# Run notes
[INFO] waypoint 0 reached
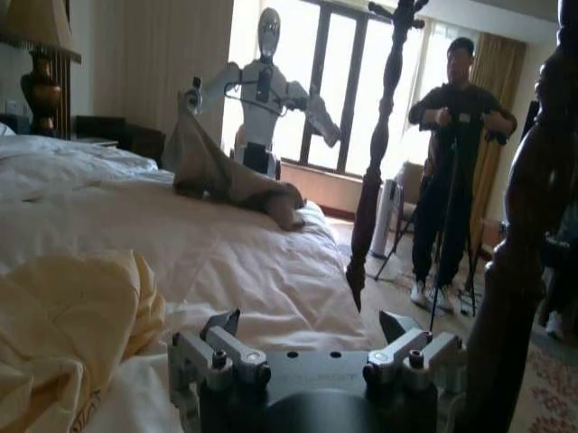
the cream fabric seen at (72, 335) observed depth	0.45m
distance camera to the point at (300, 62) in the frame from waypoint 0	4.49m
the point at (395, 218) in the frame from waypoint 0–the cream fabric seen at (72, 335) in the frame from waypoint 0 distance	3.69m
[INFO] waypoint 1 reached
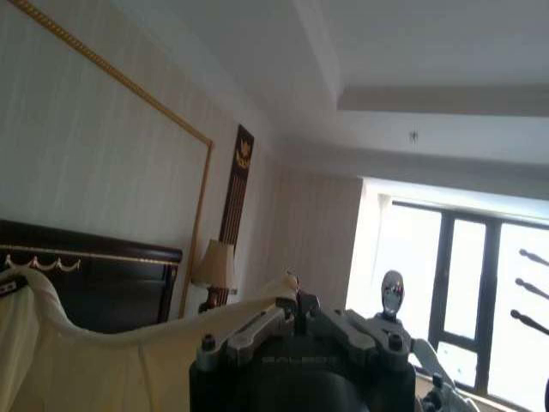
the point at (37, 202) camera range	1.47m
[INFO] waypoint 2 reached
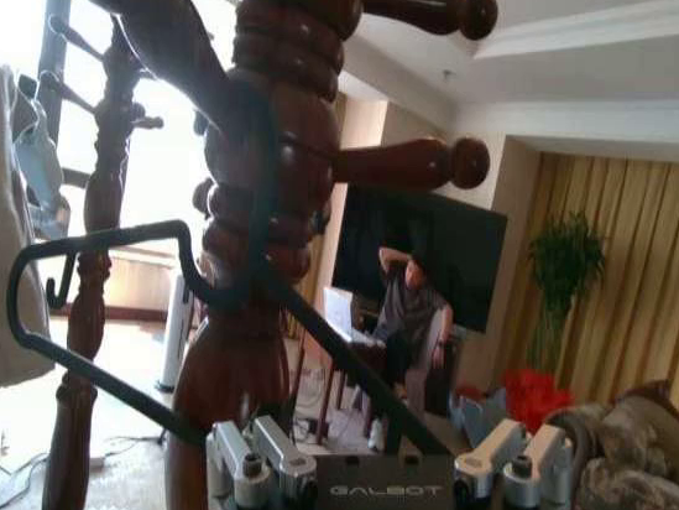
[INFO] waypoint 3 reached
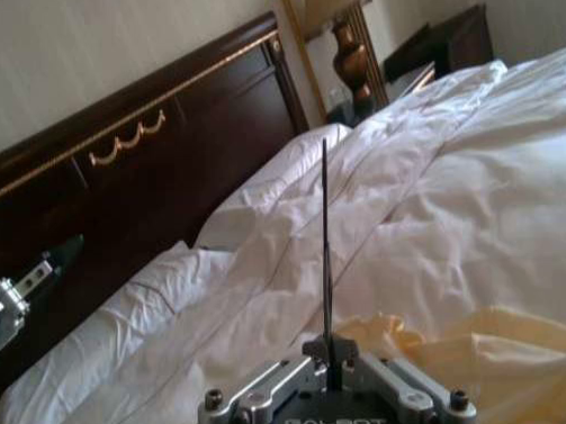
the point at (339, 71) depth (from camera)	2.24m
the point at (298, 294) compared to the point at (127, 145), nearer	the point at (298, 294)
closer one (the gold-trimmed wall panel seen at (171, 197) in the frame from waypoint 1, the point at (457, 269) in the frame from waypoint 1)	the gold-trimmed wall panel seen at (171, 197) in the frame from waypoint 1
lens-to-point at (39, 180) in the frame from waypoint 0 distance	1.00m
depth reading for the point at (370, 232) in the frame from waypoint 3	0.89m
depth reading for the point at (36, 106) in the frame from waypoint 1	1.43m
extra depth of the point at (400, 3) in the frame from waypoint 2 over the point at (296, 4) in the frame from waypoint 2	0.05m
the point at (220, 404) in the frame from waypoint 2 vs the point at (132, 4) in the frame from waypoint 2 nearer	the point at (132, 4) in the frame from waypoint 2
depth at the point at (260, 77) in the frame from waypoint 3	2.04m
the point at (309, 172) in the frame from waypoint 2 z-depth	0.27m
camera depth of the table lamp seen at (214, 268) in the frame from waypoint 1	2.48m
